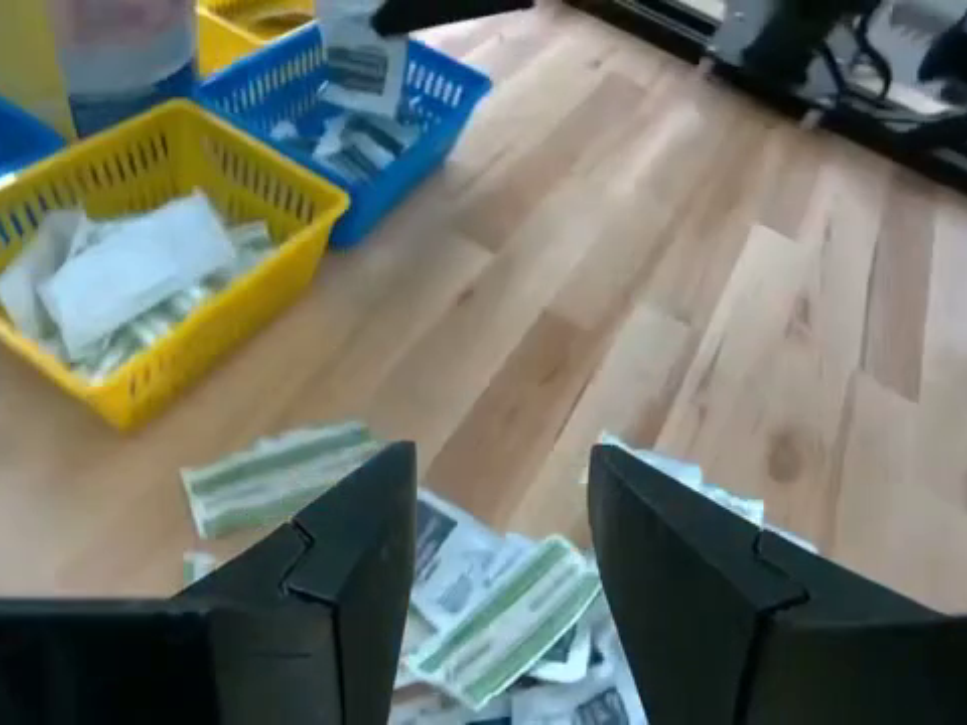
| gripper lateral delta to the yellow bin near x=174, y=152 | 15.4 cm to the left |
| fingertips to the green-and-white strip packet near x=478, y=655 along approach axis | 9.7 cm |
| wrist-cam vertical offset from the gripper's centerline to the green-and-white strip packet near x=478, y=655 | 13.0 cm down |
| end effector advance needed to reach the yellow bin near x=174, y=152 | 26.2 cm |
